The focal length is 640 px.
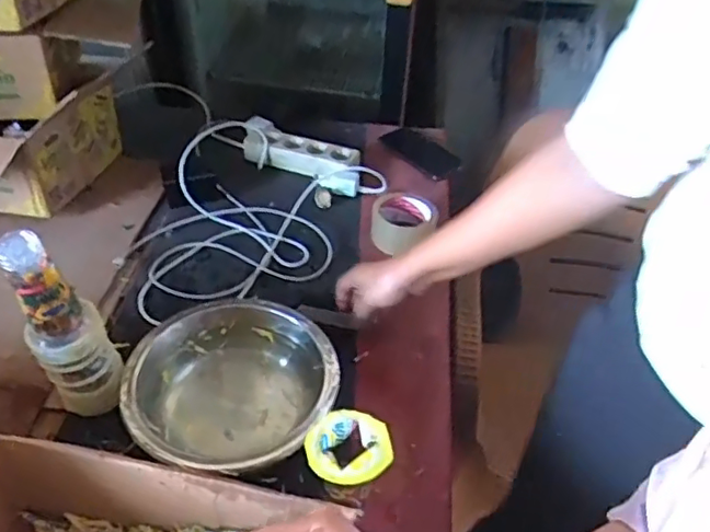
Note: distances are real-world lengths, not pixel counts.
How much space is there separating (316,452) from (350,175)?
1.830 ft

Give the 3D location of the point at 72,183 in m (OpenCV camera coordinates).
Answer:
(-0.432, -0.127, 0.974)

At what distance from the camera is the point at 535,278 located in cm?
136.6

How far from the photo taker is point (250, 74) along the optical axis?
57.15 inches

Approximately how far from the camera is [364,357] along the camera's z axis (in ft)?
2.603

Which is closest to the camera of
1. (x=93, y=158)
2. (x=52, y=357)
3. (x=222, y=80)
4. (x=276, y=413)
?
(x=52, y=357)

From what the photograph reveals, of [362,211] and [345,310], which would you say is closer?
[345,310]

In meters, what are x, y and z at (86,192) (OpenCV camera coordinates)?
(-0.426, -0.117, 1.007)

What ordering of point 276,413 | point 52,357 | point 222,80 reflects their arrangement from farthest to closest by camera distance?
point 222,80, point 276,413, point 52,357

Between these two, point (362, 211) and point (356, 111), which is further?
point (356, 111)

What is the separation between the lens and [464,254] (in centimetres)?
69.8

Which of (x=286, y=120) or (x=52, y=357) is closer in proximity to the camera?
(x=52, y=357)

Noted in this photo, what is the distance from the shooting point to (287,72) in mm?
1494

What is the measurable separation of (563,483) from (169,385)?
0.503 meters

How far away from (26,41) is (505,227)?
26.74 inches

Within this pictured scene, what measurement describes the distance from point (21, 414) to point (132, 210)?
365 mm

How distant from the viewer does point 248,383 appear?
73.2 cm

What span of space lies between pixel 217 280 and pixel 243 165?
29.6 cm

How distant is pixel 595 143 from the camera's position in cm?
60.7

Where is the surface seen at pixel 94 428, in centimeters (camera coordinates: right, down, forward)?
(-28.6, 17.9, 70.0)

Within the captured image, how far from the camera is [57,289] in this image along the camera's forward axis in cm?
61.5

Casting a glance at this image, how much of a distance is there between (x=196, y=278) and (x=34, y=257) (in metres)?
0.318

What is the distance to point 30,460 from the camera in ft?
1.805
